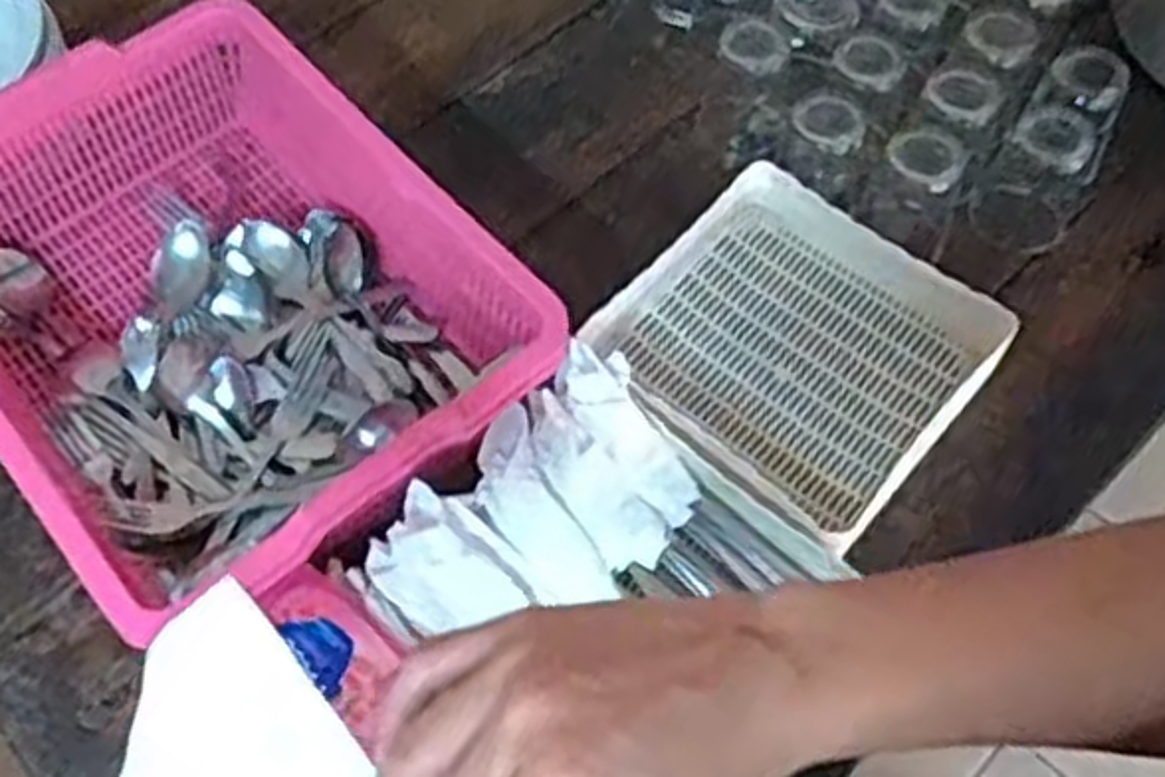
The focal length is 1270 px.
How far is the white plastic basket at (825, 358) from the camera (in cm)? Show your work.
Opposite edges: (678, 237), (935, 446)
Physical span: about 22.2 cm
Span in pixels = sqrt((935 - 678)^2 + (446 - 237)^2) = 331 px
Distance = focal length * physical span / span in pixels = 1270 * 22.2 / 331 = 85.2 cm
